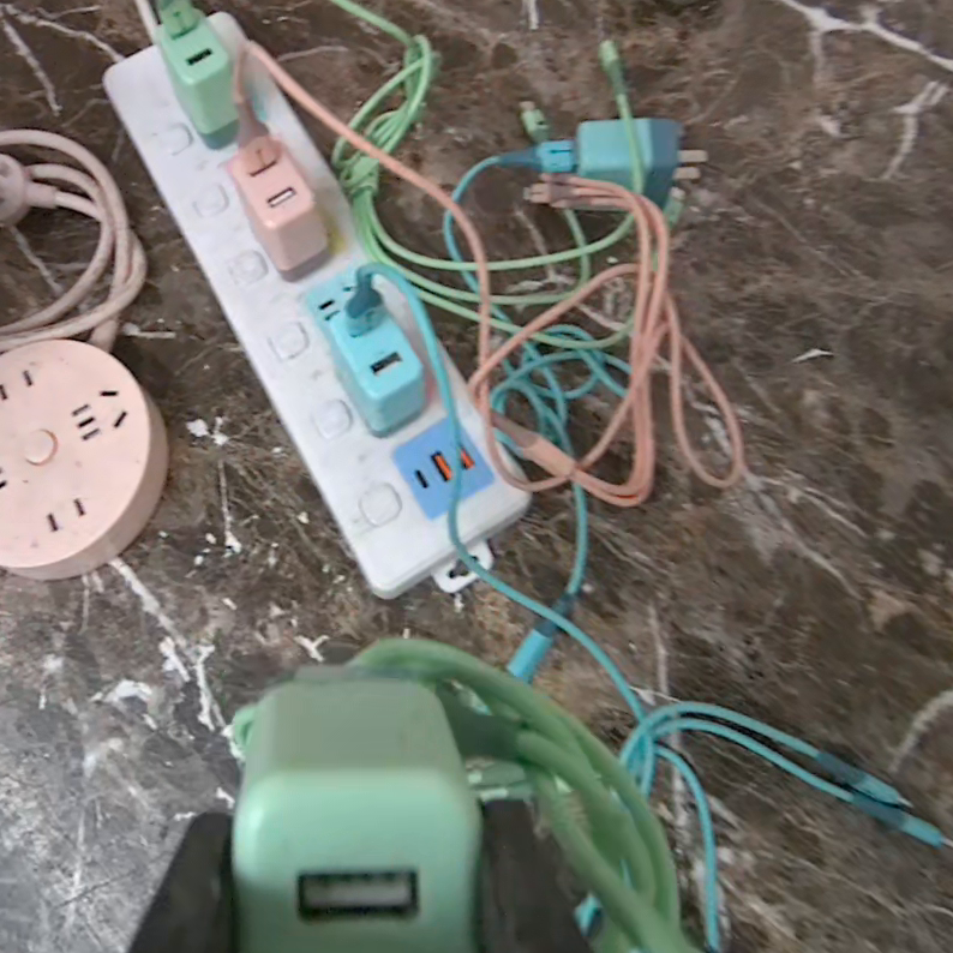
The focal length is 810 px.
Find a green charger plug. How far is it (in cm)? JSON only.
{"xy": [355, 815], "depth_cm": 8.2}
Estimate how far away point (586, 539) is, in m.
0.342
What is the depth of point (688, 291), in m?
0.401
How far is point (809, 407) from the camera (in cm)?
37.6
